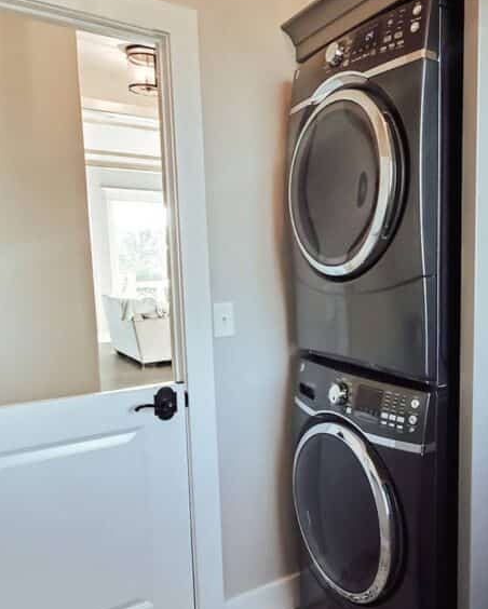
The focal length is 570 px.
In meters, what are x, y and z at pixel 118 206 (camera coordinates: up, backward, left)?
(0.31, -1.99, 0.41)

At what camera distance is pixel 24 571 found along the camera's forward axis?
163 cm

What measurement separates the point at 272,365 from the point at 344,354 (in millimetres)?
428

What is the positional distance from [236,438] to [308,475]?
0.97ft

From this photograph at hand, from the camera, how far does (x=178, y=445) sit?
1.84 m

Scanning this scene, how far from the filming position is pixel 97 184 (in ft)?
6.65

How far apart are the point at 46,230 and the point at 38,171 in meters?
0.21

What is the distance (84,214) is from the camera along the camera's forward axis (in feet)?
6.88

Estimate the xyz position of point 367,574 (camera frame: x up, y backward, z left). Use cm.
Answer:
(-77, -151, -35)

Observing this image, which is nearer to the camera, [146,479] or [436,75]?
[436,75]

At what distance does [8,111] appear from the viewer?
2.19m

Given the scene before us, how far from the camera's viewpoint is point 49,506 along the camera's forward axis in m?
1.66

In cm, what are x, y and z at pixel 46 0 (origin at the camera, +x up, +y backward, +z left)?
(77, -164, 50)

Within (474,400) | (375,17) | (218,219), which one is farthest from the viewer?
(218,219)

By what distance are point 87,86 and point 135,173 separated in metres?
0.36

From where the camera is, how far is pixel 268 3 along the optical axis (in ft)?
6.51

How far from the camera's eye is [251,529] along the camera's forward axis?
77.4 inches

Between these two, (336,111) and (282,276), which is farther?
(282,276)

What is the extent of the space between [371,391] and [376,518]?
0.35m

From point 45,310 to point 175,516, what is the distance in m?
0.87

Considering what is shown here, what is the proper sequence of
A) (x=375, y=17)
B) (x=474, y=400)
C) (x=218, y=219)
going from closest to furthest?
(x=474, y=400) < (x=375, y=17) < (x=218, y=219)

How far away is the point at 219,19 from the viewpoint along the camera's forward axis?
1.90m

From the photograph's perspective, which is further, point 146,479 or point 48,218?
point 48,218
